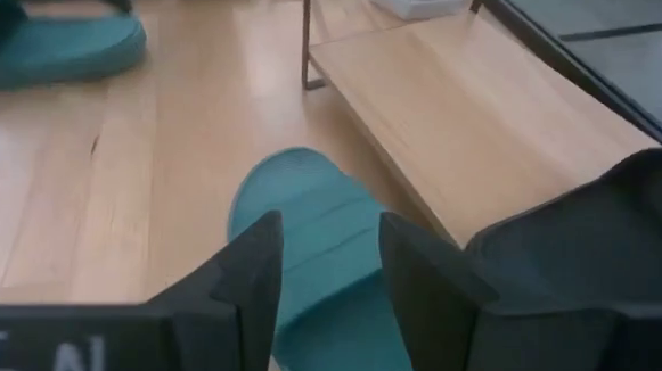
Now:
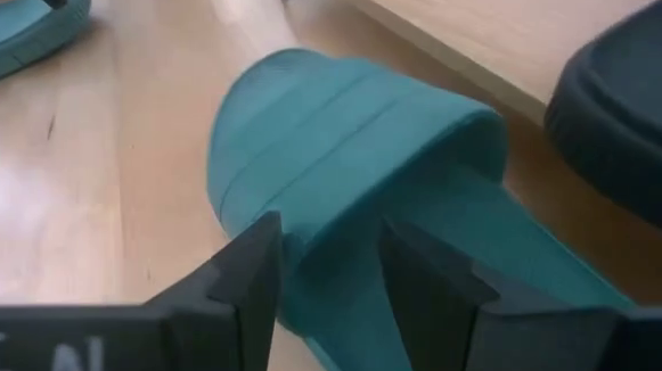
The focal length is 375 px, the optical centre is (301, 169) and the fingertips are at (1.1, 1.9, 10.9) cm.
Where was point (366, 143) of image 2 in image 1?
[349, 257]
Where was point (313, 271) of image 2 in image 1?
[292, 339]
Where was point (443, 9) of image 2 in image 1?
[415, 155]
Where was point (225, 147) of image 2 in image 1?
[242, 224]
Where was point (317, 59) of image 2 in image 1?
[326, 169]
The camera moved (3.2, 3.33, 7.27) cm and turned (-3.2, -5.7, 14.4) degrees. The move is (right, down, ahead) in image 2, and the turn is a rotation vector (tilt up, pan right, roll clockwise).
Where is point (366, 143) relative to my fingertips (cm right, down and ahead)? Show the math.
In image 1: (349, 257)
Lens distortion: small
Without the rotation = (349, 257) rotated by (3.2, 5.7, -14.4) degrees = (405, 217)
Shift in y = 217 - 143 = 74 px
Pixels from centre = 217 - 169 = 48 px
Depth = (focal length * move down - pixels from centre * move ahead) / shift = (375 * 3.33 - 48 * 7.27) / 74 = (1248.75 - 348.96) / 74 = 899.79 / 74 = 12.2 cm
Right of the camera = (x - centre x) * depth / focal length = (366 - 301) * 12.2 / 375 = 2.1 cm
Down from the camera = (y - centre y) * depth / focal length = (143 - 169) * 12.2 / 375 = -0.8 cm
From the fingertips = (right, down, depth) - fingertips = (2.1, -0.8, 12.2) - (1.1, 1.9, 10.9) = (1.0, -2.7, 1.3) cm
Would closing now pinch that exact spot? no
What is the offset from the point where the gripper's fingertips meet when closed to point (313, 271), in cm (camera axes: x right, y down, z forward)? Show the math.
In image 1: (292, 339)
Lens distortion: small
Without the rotation = (292, 339) rotated by (3.2, 5.7, -14.4) degrees = (368, 308)
Shift in x = 368 - 313 = 55 px
Pixels from centre = 368 - 301 = 67 px
Depth = (focal length * move right - pixels from centre * move ahead) / shift = (375 * 3.2 - 67 * 7.27) / 55 = (1200 - 487.09) / 55 = 712.91 / 55 = 13.0 cm
Right of the camera = (x - centre x) * depth / focal length = (313 - 301) * 13.0 / 375 = 0.4 cm
Down from the camera = (y - centre y) * depth / focal length = (271 - 169) * 13.0 / 375 = 3.5 cm
From the fingertips = (right, down, depth) - fingertips = (0.4, 3.5, 13.0) - (1.1, 1.9, 10.9) = (-0.7, 1.6, 2.1) cm
Would closing now pinch that exact spot? no
